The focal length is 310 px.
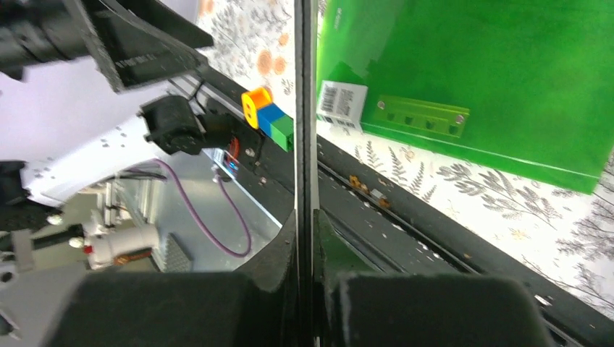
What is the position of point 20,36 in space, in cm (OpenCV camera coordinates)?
(-25.6, -12.5, 27.5)

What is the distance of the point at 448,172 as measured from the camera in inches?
12.65

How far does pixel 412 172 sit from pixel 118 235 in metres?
0.826

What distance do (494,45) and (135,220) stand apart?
1129mm

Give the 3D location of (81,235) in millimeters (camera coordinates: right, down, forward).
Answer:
(-933, 238, 1265)

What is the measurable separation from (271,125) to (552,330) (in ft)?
1.314

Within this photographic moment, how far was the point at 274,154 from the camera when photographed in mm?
509

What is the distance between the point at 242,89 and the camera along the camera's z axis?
564 mm

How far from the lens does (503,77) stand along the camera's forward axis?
27.9 centimetres

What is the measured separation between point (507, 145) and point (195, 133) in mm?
423

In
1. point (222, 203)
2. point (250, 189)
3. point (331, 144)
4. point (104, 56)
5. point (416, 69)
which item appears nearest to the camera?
point (104, 56)

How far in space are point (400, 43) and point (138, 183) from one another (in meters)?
0.957

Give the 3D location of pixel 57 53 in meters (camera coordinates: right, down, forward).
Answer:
(-0.237, -0.116, 0.290)

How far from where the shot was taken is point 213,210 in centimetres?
67.1

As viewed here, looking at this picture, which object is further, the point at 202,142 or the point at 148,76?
the point at 202,142

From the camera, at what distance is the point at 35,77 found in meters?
0.598

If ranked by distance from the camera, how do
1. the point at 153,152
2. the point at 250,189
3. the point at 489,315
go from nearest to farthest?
the point at 489,315, the point at 153,152, the point at 250,189

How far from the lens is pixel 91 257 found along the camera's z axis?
0.806m

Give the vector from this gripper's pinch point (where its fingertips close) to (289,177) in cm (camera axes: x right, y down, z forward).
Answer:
(-3.2, -1.8, 34.2)

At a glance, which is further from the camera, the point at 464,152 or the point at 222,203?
the point at 222,203

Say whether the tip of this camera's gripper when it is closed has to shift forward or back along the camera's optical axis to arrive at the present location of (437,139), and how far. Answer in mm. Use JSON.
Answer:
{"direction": "forward", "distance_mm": 166}

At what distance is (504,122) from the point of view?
0.918ft

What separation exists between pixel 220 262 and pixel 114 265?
0.365 meters

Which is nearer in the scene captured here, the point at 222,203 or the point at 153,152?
the point at 153,152

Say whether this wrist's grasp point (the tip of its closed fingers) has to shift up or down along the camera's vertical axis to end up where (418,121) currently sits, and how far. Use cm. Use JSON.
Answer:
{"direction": "up", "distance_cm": 7.7}

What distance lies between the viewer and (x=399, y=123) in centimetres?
34.1

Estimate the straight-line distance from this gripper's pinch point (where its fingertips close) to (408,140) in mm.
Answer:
228
